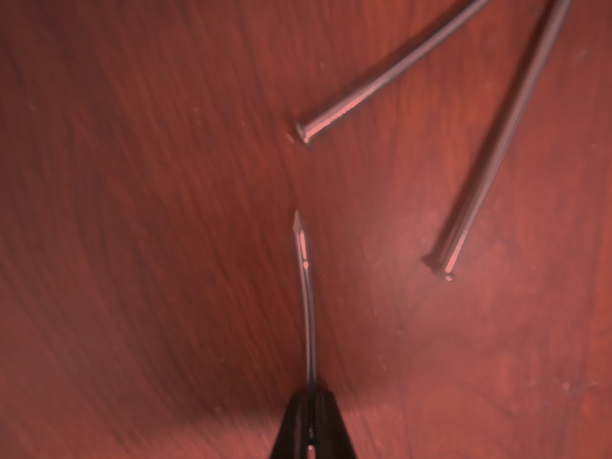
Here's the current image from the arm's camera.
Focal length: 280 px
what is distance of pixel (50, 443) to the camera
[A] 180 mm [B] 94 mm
B
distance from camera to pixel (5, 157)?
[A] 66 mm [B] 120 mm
A
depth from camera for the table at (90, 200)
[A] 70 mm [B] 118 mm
A
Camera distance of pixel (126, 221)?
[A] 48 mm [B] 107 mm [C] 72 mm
C
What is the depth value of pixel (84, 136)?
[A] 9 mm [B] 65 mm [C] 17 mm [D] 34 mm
B
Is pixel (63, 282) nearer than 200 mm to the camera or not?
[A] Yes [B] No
A
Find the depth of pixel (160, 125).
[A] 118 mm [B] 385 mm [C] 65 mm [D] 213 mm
C
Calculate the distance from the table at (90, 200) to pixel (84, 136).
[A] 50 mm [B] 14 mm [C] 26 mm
B
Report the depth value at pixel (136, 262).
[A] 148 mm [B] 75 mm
B
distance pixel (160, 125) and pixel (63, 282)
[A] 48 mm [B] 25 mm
A
